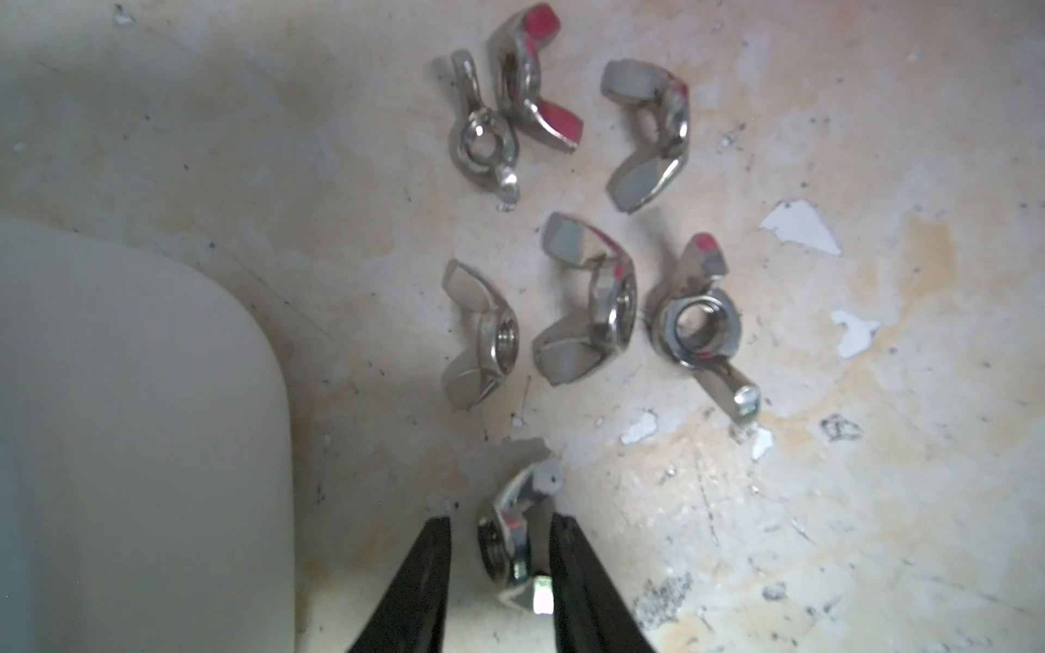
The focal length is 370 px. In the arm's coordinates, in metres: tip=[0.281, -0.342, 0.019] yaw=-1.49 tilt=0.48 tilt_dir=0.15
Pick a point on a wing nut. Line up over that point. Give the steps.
Wing nut: at (517, 543)
Going straight down, the gripper lands at: (510, 533)
Offset right in the picture: about 0.002 m
Offset up in the picture: about 0.002 m
Picture right, in the arm's axes = (cos(yaw), sin(yaw)) = (cos(-1.49), sin(-1.49)) = (0.081, -0.997)
Picture up, in the arm's axes = (-sin(yaw), cos(yaw)) = (0.997, 0.081)
Move = offset right * picture right + offset up * picture up = 0.002 * (0.081, -0.997) + 0.002 * (0.997, 0.081) = (0.002, -0.002) m
Target = tip + move = (0.281, -0.342) + (0.002, -0.002) = (0.283, -0.344) m
Distance to move = sqrt(0.002^2 + (-0.002)^2) = 0.003 m
Lined up already (within 0.02 m)? 0.003 < 0.02, so yes
